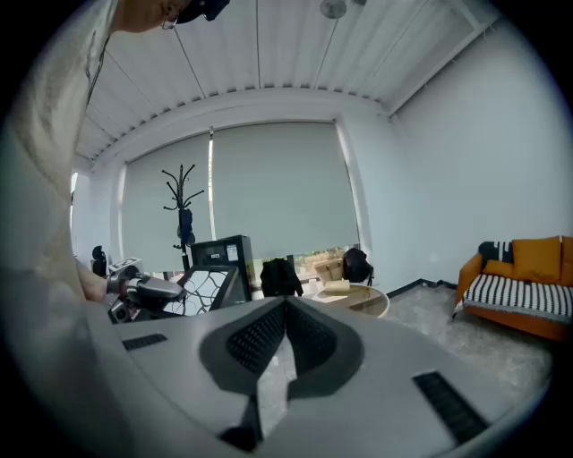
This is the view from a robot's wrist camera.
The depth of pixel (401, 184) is 1.51 m.
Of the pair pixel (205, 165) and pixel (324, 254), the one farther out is pixel (324, 254).
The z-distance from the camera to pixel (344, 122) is 1.47 m.
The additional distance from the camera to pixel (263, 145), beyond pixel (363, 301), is 0.45 m.
